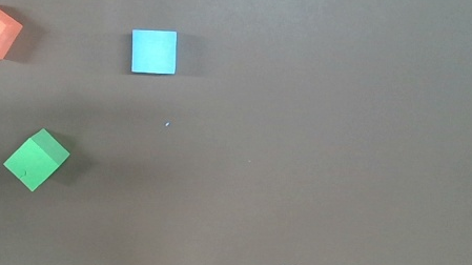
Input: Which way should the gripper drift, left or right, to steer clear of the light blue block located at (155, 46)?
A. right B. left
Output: A.
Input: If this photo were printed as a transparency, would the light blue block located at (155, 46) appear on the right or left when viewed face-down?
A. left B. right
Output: B.
